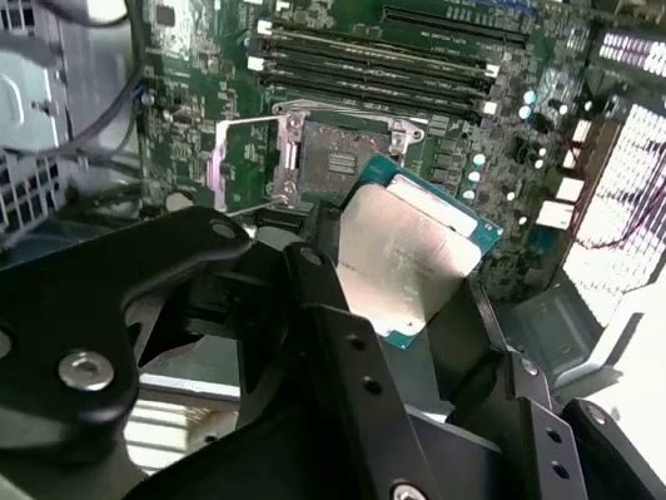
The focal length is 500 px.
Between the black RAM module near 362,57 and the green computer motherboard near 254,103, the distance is seventy-seven millimetres.
